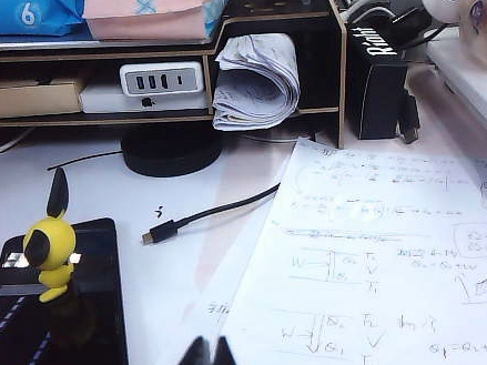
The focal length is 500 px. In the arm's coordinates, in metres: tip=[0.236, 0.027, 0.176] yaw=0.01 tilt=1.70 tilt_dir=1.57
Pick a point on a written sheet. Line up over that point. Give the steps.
Written sheet: pixel (423, 293)
Where the gripper would land: below the image
Gap right in the image ≈ 0.099 m
Gap up in the image ≈ 0.186 m
Image right, in the arm's axes = (cos(yaw), sin(yaw)) = (cos(0.01), sin(0.01)) = (1.000, 0.010)
Image up, in the arm's axes = (-sin(yaw), cos(yaw)) = (-0.010, 1.000)
Move = gap right × image right + gap up × image up = 0.099 × (1.000, 0.010) + 0.186 × (-0.010, 1.000) = (0.097, 0.187) m
Target = tip + move = (0.236, 0.027) + (0.097, 0.187) = (0.333, 0.214) m
Distance to move = √(0.097² + 0.187²) = 0.211 m
Lined up before moving (within 0.02 m)? 0.211 ≥ 0.02, so no
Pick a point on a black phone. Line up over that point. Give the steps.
Black phone: pixel (56, 337)
Where the gripper would land: below the image
Gap right in the image ≈ -0.122 m
Gap up in the image ≈ 0.148 m
Image right, in the arm's axes = (cos(yaw), sin(yaw)) = (cos(0.01), sin(0.01)) = (1.000, 0.010)
Image up, in the arm's axes = (-sin(yaw), cos(yaw)) = (-0.010, 1.000)
Move = gap right × image right + gap up × image up = -0.122 × (1.000, 0.010) + 0.148 × (-0.010, 1.000) = (-0.123, 0.147) m
Target = tip + move = (0.236, 0.027) + (-0.123, 0.147) = (0.113, 0.174) m
Distance to move = √((-0.123)² + 0.147²) = 0.192 m
Lined up before moving (within 0.02 m)? 0.192 ≥ 0.02, so no
